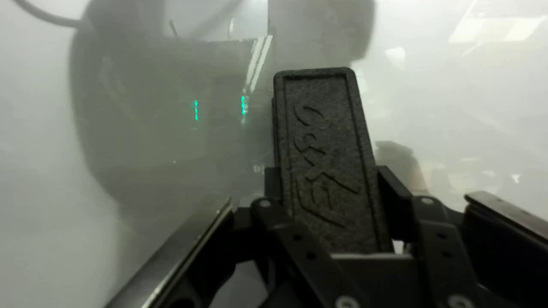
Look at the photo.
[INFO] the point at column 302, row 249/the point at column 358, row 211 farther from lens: point at column 358, row 211
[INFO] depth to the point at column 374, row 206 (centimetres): 14.7
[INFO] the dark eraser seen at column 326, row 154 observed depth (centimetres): 16.6
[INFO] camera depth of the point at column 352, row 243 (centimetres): 13.8
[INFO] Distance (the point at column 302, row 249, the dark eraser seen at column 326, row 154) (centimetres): 8.4
